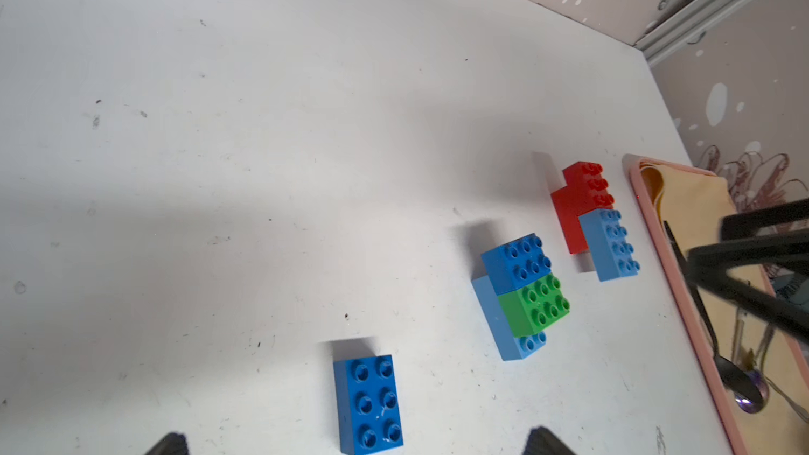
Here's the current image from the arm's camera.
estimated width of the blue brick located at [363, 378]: 3.5 cm
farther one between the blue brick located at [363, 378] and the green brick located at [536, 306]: the green brick
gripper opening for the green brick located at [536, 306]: 3.2 cm
